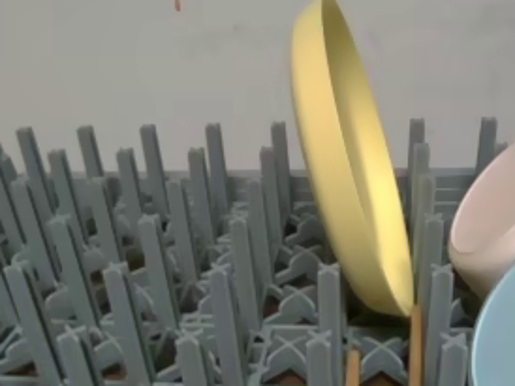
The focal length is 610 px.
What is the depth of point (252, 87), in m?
0.579
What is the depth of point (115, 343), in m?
0.358
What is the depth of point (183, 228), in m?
0.414
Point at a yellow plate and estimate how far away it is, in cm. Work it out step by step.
Location: (365, 243)
Edge pixels: (308, 9), (388, 313)
Size in the image = sqrt((388 - 308)**2 + (313 - 9)**2) = 314 px
Physical size ~ 15.3 cm
Depth = focal length * physical size / size in the image = 610 * 15.3 / 314 = 29.7 cm
